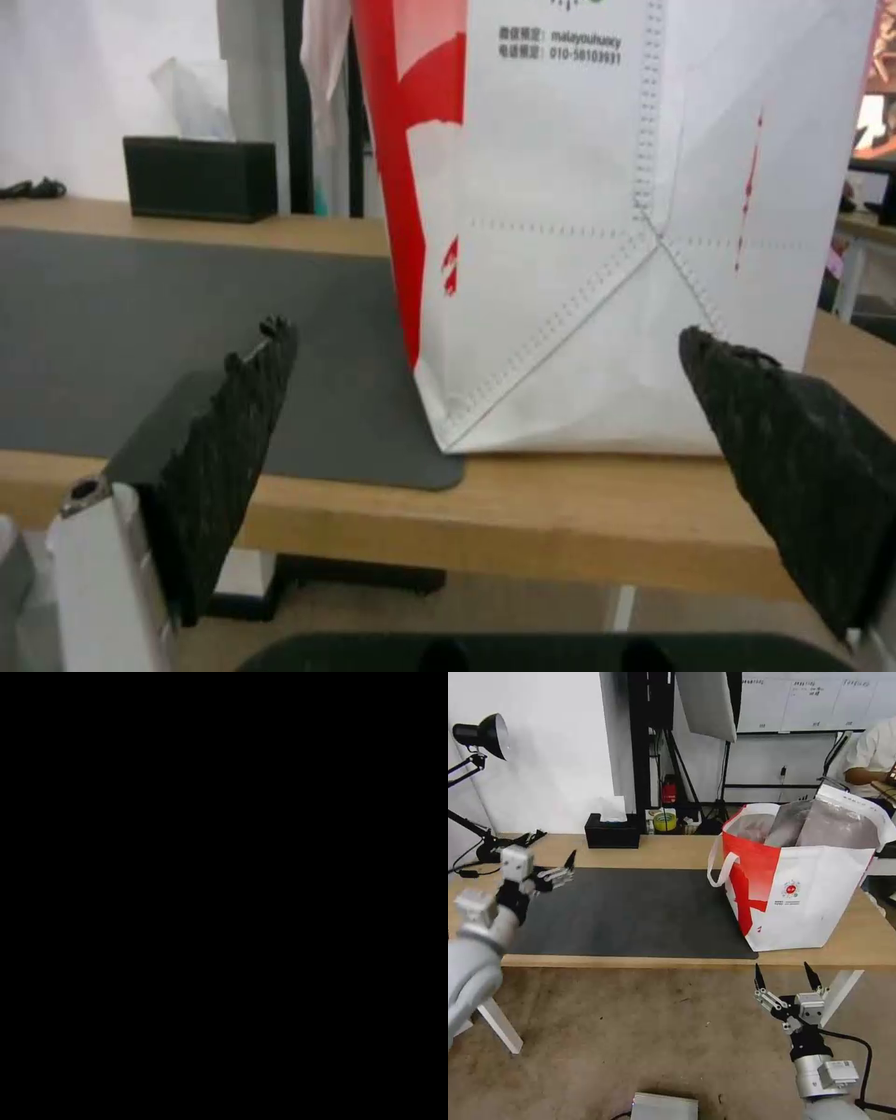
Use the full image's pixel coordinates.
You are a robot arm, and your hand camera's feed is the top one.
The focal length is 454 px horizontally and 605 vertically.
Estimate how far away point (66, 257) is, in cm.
52.6
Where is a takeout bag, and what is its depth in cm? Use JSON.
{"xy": [607, 232], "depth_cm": 22.9}
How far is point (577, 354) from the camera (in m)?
0.243
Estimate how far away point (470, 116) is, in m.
0.225
